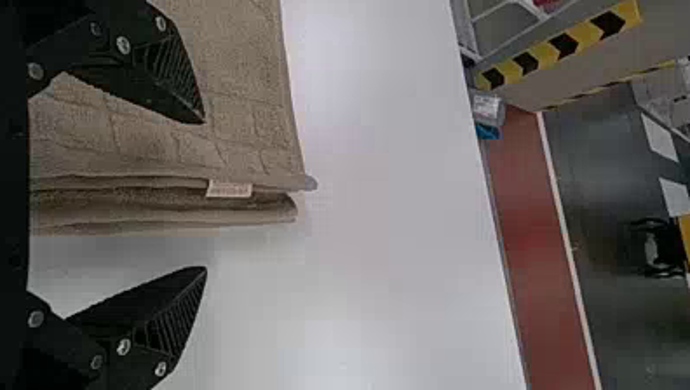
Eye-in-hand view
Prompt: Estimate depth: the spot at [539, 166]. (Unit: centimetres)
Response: 268.7

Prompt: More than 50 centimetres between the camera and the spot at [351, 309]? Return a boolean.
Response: false

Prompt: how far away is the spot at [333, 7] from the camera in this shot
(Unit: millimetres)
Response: 355

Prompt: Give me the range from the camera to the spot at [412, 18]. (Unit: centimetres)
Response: 43.0

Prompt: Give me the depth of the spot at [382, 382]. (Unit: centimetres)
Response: 29.5

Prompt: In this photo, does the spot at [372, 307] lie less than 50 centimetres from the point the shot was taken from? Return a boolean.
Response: true

